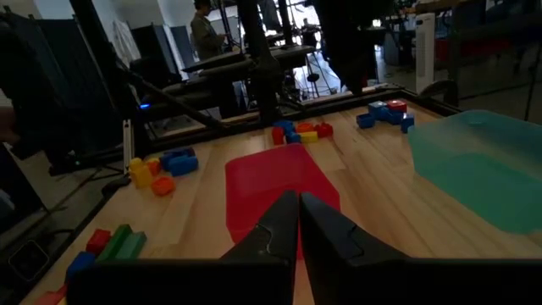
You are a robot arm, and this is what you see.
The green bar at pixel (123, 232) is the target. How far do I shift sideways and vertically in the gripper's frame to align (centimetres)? Aligning the claw with the green bar at pixel (123, 232) in the end effector's frame takes 23.1 cm to the left and 19.0 cm down.
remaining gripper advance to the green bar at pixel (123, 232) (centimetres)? 23.6 cm ahead.
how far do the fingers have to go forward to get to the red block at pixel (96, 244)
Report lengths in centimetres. 21.2 cm ahead.
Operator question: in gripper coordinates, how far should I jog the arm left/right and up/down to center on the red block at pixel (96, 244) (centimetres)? The in-plane displacement from the gripper axis to the red block at pixel (96, 244) amounts to 25.5 cm to the left and 19.1 cm down.
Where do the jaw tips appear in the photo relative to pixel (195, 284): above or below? The jaw tips appear above pixel (195, 284) in the photo.
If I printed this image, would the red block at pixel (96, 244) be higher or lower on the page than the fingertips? The red block at pixel (96, 244) is lower in the image.
